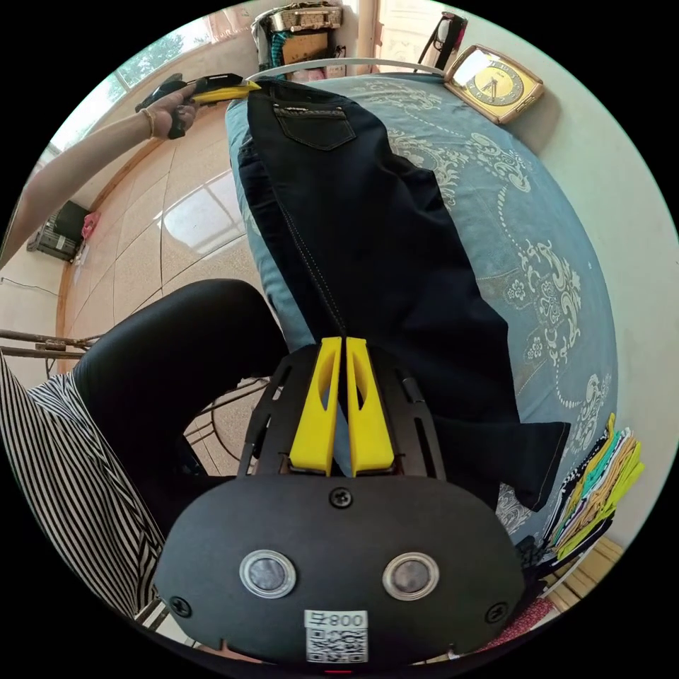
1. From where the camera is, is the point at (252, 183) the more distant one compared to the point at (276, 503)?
Yes.
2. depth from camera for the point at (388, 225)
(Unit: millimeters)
I'd estimate 342 mm.
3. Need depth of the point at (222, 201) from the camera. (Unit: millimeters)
The camera is 1136 mm from the point at (222, 201).
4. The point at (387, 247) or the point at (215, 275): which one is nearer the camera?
The point at (387, 247) sits closer.
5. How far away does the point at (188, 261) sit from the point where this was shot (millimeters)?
The depth is 1118 mm.
